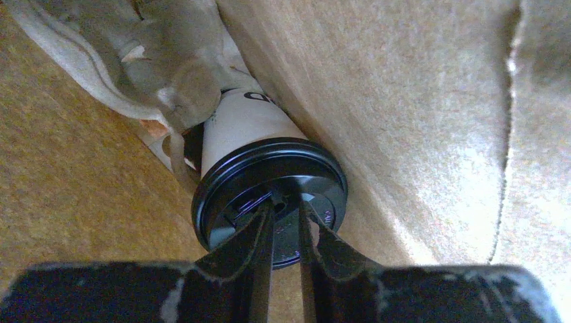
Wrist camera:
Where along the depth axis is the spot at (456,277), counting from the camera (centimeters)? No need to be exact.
It's 3 centimeters away.
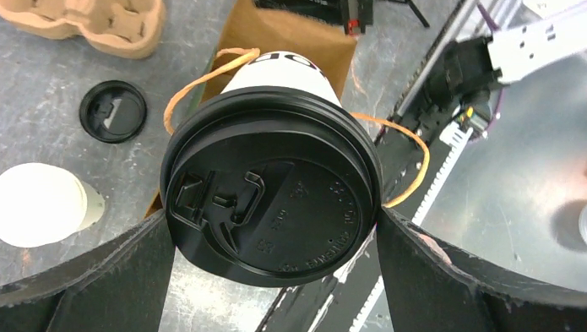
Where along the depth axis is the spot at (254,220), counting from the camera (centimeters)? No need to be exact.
It's 13 centimeters away.
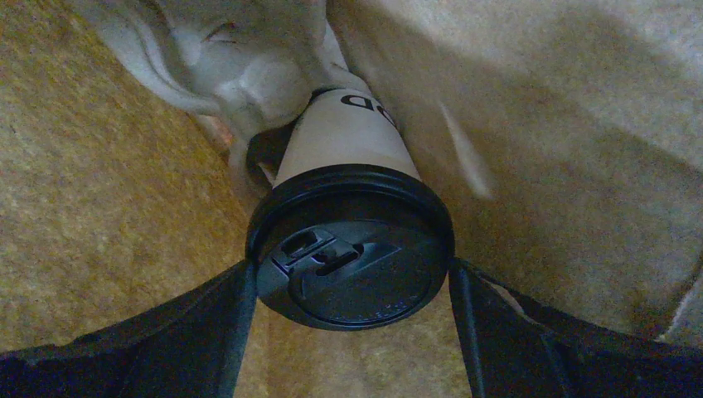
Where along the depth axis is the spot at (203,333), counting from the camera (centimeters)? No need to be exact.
It's 9 centimeters away.
